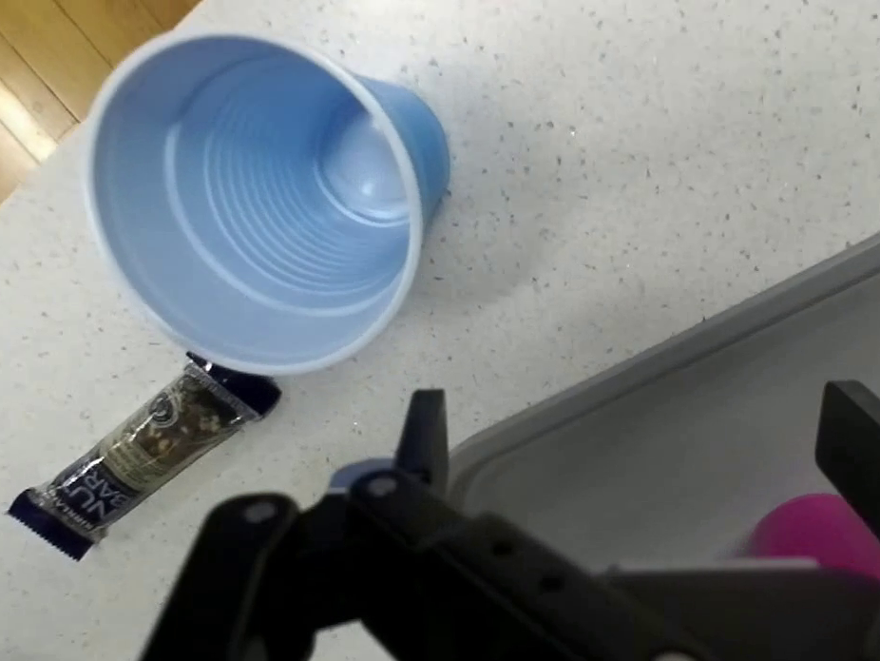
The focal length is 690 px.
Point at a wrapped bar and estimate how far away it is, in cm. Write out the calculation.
Pixel: (150, 451)
Edges: (122, 423), (167, 481)
Size in pixels = sqrt((167 - 122)**2 + (481 - 423)**2) = 73 px
True size ~ 3.6 cm
Distance = focal length * true size / size in pixels = 690 * 3.6 / 73 = 34.0 cm
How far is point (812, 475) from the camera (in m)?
0.320
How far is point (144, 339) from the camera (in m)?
0.336
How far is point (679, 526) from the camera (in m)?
0.339
